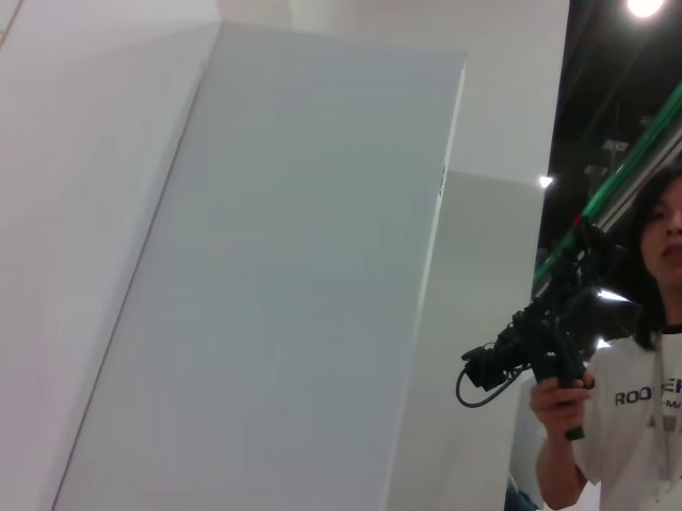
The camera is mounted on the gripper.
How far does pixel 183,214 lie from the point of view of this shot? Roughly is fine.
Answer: Around 91 cm.
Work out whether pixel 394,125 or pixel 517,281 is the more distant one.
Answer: My answer is pixel 517,281.
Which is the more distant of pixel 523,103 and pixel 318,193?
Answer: The more distant is pixel 523,103.
